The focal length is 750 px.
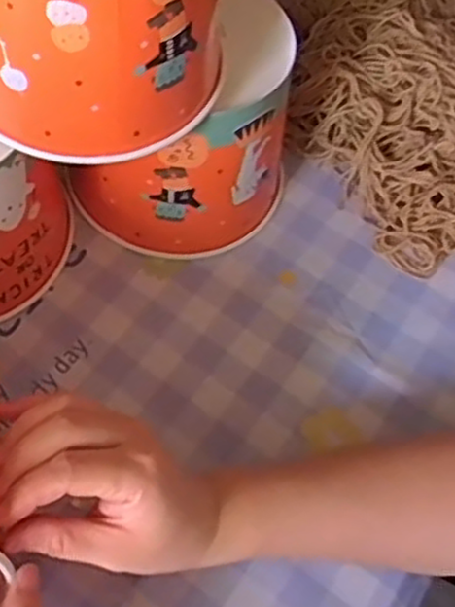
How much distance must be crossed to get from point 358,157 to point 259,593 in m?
0.301

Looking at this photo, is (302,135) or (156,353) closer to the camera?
(156,353)

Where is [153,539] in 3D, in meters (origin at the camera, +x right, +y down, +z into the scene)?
(-0.036, 0.107, 0.362)

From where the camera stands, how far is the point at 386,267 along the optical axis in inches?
22.04

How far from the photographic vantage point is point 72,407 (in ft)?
1.172

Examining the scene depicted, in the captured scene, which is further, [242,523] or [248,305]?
[248,305]

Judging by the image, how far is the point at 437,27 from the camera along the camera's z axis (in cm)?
60.2

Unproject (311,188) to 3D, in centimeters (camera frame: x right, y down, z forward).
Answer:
(6.3, -8.9, 58.0)

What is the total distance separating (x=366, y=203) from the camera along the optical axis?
0.572m

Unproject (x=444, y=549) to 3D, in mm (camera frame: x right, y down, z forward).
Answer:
(112, 127, 440)

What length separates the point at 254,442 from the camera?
0.487m

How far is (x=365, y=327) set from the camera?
533mm

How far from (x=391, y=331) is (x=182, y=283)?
5.66 inches

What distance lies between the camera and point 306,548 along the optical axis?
1.362ft

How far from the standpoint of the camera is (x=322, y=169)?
57.8cm

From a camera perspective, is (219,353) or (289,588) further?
(219,353)

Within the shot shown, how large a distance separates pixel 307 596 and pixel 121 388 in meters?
0.157

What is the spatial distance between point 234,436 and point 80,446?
16.1cm

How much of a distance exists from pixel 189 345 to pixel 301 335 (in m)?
0.076

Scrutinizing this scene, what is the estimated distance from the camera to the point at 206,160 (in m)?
0.458

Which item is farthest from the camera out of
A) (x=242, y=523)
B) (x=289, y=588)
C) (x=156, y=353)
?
(x=156, y=353)

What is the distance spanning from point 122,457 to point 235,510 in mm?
80

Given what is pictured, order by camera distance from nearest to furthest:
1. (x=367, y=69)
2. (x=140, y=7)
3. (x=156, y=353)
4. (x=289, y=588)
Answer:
(x=140, y=7) → (x=289, y=588) → (x=156, y=353) → (x=367, y=69)
